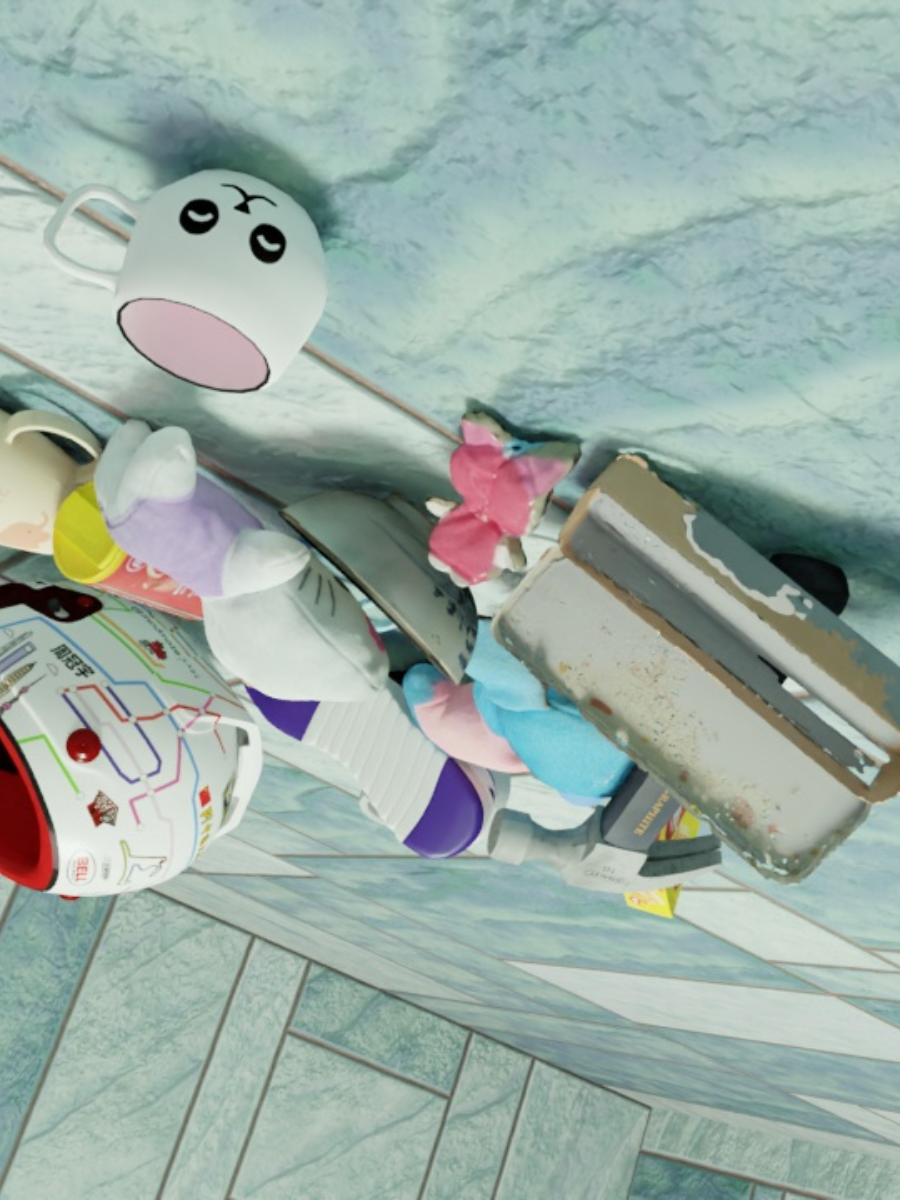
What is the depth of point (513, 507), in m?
0.781
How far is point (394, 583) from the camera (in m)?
0.866
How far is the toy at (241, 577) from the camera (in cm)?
92.0
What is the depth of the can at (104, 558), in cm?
100.7
